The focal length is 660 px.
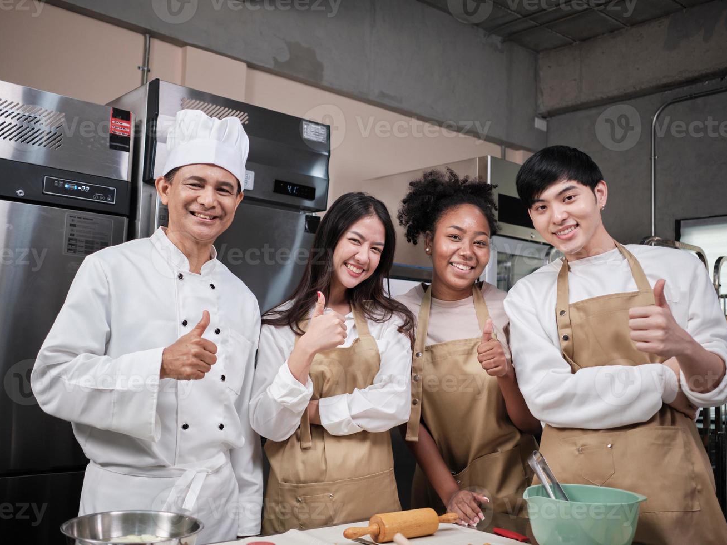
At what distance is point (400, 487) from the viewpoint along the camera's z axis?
2.83m

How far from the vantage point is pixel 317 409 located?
67.6 inches

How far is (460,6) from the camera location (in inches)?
180

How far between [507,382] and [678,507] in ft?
1.80

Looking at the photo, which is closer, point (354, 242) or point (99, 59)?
point (354, 242)

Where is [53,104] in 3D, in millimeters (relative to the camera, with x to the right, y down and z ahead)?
(-952, -516, 2020)

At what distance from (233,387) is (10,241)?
32.3 inches

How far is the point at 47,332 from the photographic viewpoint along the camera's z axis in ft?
6.36

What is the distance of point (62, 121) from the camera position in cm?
203

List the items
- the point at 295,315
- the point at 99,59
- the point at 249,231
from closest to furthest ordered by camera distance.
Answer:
1. the point at 295,315
2. the point at 249,231
3. the point at 99,59

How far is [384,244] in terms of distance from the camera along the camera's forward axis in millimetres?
1989

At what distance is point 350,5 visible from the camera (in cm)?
407

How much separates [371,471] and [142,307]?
28.3 inches

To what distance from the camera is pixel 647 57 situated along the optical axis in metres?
4.87

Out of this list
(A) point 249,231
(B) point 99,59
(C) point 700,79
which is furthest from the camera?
(C) point 700,79

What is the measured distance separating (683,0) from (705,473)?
408 centimetres

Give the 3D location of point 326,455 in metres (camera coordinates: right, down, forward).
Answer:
(-0.10, 0.47, 1.70)

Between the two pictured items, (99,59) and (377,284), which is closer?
(377,284)

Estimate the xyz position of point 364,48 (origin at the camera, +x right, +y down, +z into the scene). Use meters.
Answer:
(0.01, -1.41, 4.15)

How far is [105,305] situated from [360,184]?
2735 millimetres

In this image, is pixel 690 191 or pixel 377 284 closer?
pixel 377 284

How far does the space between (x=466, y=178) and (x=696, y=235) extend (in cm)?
313

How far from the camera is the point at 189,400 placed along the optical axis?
160 cm
